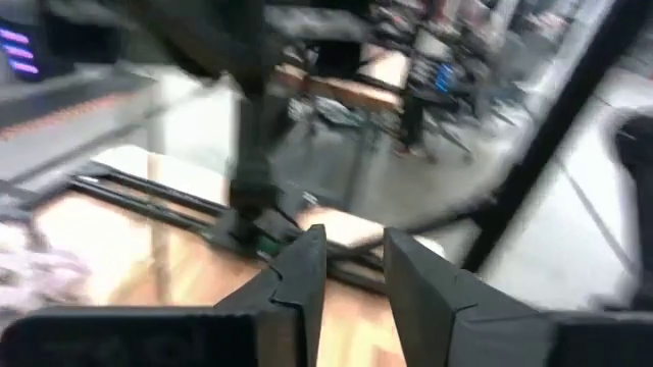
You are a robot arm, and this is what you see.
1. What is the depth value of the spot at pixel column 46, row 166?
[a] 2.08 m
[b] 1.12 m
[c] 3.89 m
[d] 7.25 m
a
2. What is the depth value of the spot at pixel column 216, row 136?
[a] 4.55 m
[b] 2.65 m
b
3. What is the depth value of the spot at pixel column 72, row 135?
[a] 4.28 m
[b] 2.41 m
b
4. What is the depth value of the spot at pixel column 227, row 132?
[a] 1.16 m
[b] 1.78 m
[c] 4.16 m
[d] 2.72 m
d
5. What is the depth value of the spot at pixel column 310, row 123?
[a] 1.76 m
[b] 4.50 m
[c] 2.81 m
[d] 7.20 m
c
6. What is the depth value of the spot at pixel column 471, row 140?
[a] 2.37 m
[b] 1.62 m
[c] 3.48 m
c
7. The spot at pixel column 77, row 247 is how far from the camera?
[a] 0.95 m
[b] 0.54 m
b
